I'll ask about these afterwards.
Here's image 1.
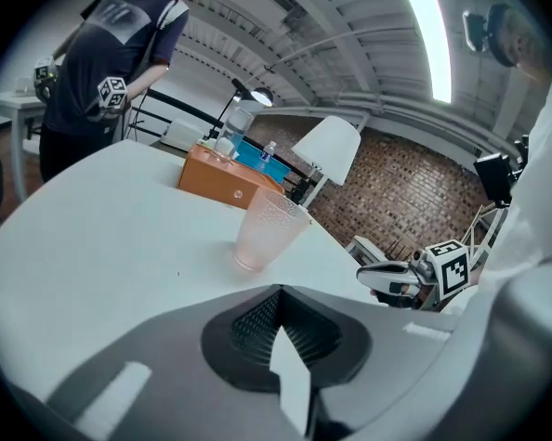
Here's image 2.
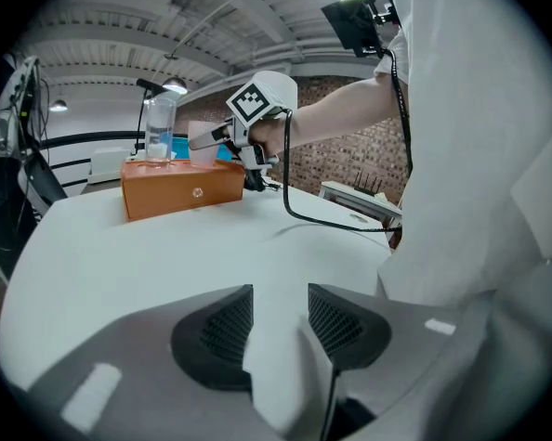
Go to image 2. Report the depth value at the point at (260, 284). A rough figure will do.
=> 0.14 m.
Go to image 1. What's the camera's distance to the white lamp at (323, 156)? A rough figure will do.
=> About 0.37 m from the camera.
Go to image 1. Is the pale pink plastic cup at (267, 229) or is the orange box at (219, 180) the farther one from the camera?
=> The orange box, by depth.
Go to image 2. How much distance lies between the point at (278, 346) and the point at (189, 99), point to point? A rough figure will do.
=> Roughly 5.92 m in a straight line.
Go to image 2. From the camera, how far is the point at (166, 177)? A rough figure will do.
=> About 0.19 m from the camera.
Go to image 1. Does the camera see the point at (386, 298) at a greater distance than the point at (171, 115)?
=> Nope.
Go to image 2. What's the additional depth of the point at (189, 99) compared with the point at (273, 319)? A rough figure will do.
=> Estimated 3.19 m.
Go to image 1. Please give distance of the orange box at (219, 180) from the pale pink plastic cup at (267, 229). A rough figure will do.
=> Estimated: 0.18 m.
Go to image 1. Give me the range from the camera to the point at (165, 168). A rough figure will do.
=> About 0.27 m.
